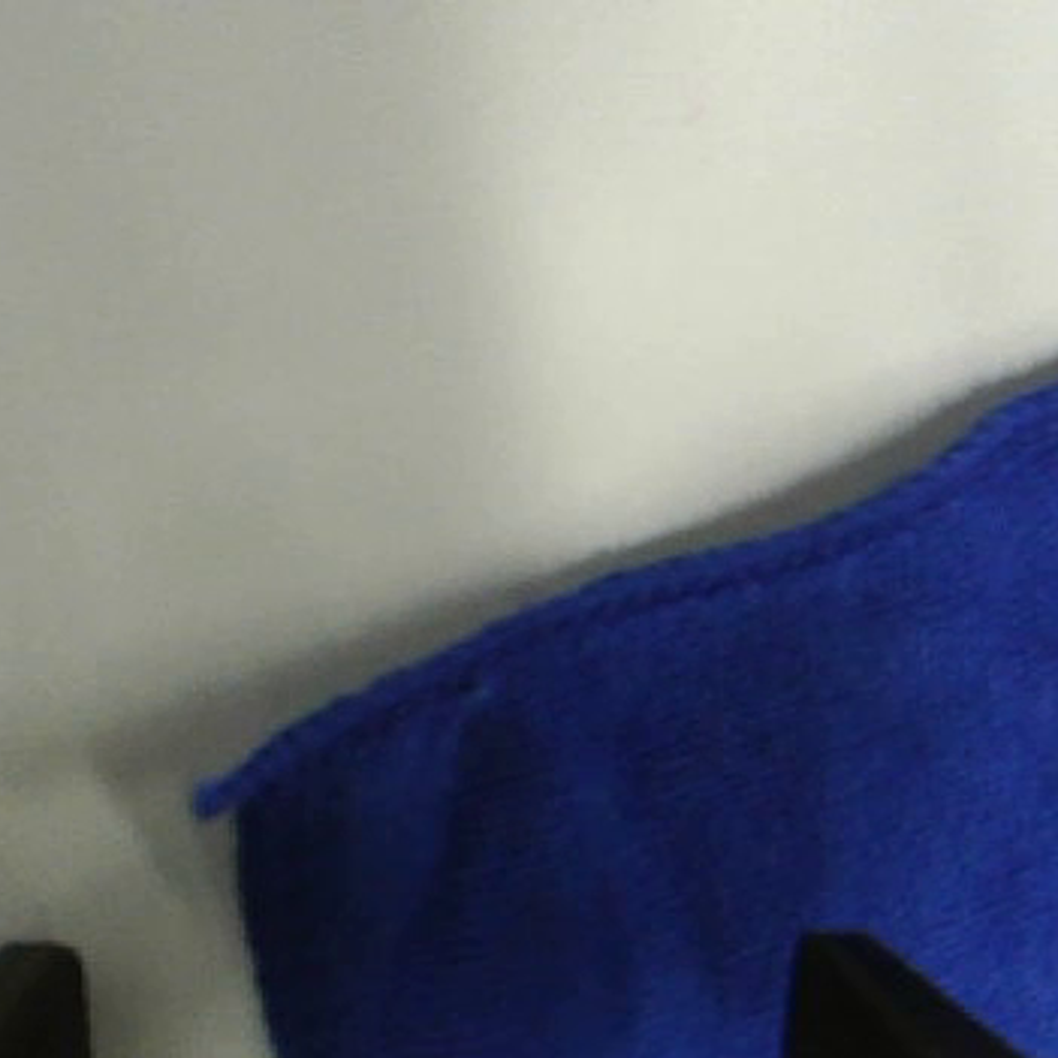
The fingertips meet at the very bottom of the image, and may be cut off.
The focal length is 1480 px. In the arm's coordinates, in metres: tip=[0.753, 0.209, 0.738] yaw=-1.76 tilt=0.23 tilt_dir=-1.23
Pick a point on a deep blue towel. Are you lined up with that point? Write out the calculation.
Deep blue towel: pixel (1041, 721)
Spot straight below the gripper: (412, 1012)
Offset right in the image ≈ 0.057 m
Offset up in the image ≈ 0.023 m
Image right, in the arm's axes = (cos(yaw), sin(yaw)) = (cos(-1.76), sin(-1.76)) = (-0.188, -0.982)
Image up, in the arm's axes = (-sin(yaw), cos(yaw)) = (0.982, -0.188)
Move = offset right · image right + offset up · image up = 0.057 · (-0.188, -0.982) + 0.023 · (0.982, -0.188) = (0.012, -0.060) m
New position = tip + move = (0.753, 0.209) + (0.012, -0.060) = (0.765, 0.149) m
Distance to move = √(0.012² + (-0.060)²) = 0.061 m
Lined up (within 0.02 m)? 0.061 ≥ 0.02, so no
